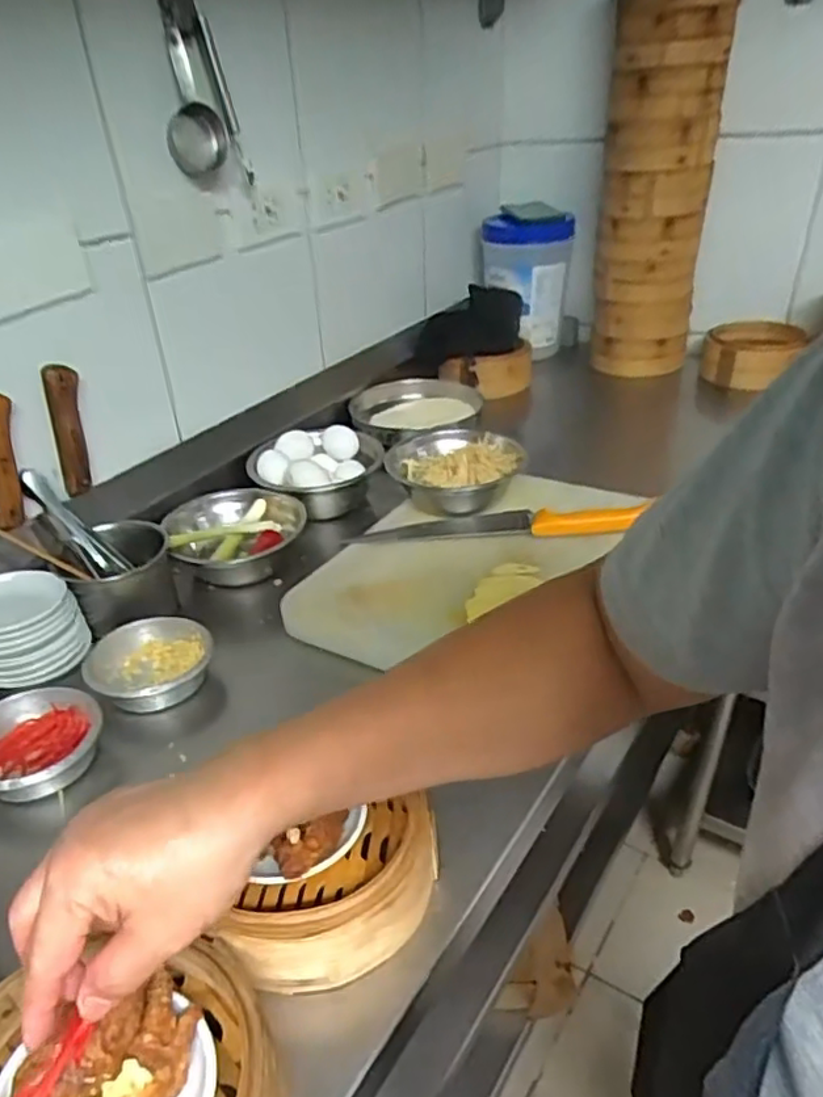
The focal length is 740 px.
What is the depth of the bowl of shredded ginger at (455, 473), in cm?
91.5
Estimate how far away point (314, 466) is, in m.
0.933
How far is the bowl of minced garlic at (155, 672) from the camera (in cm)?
71.5
